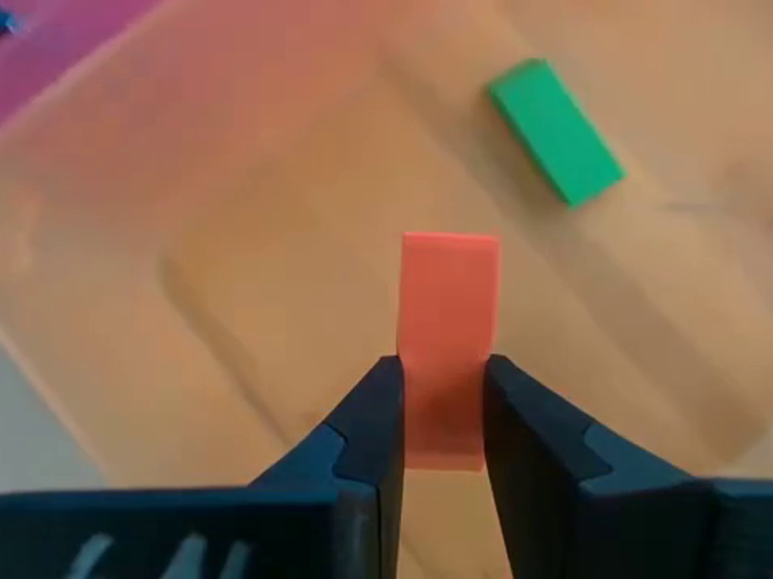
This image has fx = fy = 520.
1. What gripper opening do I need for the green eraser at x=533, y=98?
~2cm
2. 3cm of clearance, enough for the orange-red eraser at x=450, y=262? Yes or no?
yes
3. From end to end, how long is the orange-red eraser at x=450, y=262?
~4cm
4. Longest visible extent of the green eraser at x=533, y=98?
~5cm
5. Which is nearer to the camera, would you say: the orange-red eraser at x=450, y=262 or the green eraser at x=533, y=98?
the orange-red eraser
